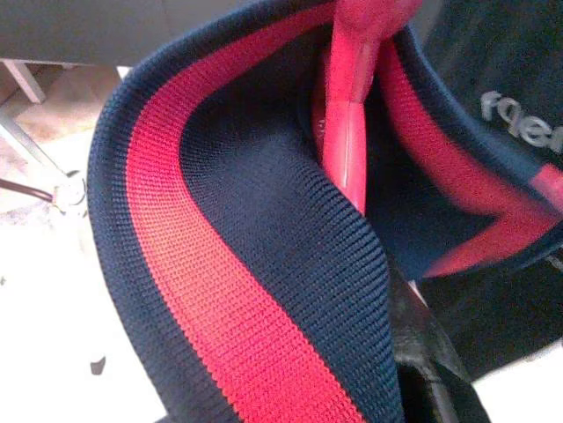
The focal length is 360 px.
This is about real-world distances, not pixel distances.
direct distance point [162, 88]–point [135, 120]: 0.8 cm
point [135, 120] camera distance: 6.7 cm
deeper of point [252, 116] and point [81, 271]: Point [81, 271]
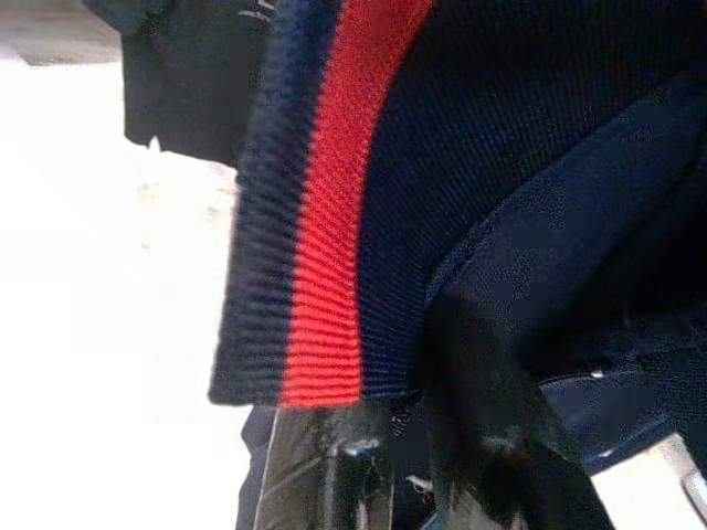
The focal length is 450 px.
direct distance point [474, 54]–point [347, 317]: 4.7 cm
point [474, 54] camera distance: 7.2 cm
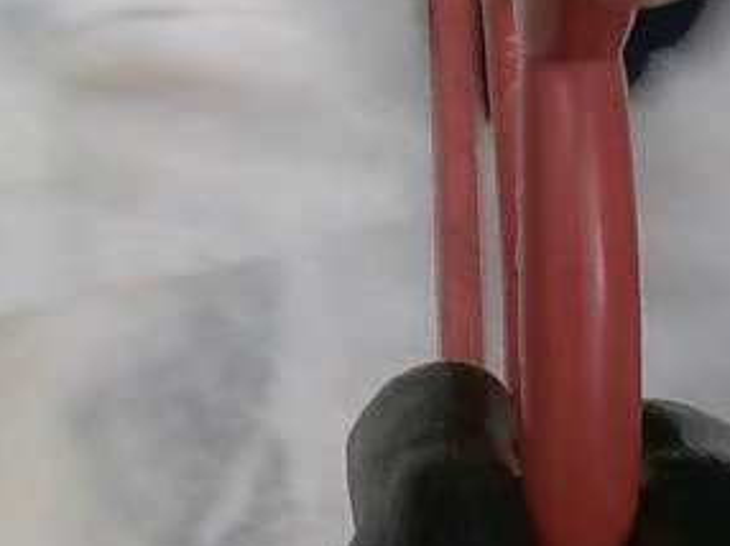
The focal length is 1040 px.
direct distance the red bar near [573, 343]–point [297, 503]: 66.4 cm
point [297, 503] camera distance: 71.6 cm
